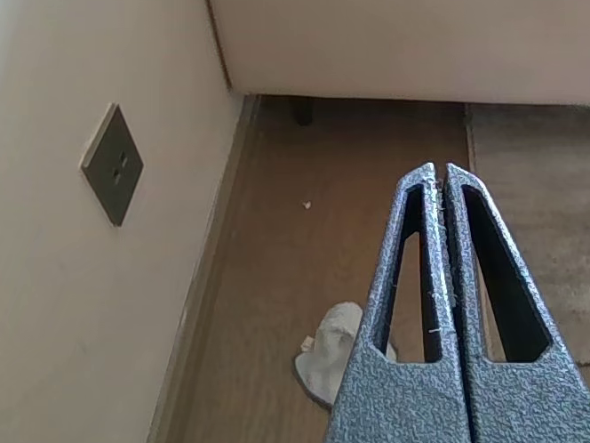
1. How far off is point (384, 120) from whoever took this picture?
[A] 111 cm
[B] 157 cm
A
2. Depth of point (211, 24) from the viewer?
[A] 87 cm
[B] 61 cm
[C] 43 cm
A
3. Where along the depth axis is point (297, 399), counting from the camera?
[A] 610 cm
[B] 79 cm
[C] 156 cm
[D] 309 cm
B
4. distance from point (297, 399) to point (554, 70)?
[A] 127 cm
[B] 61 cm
B
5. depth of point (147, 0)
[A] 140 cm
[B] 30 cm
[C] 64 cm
C
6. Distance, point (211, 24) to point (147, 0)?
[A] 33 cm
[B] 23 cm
B
